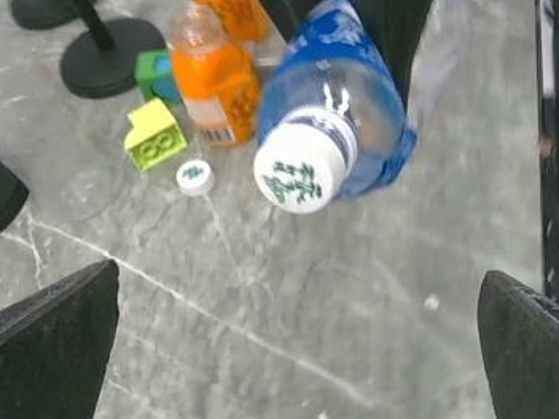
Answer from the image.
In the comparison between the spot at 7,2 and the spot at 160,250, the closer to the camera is the spot at 160,250.
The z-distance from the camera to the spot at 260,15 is 24 inches.
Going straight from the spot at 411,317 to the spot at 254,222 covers 6 inches.
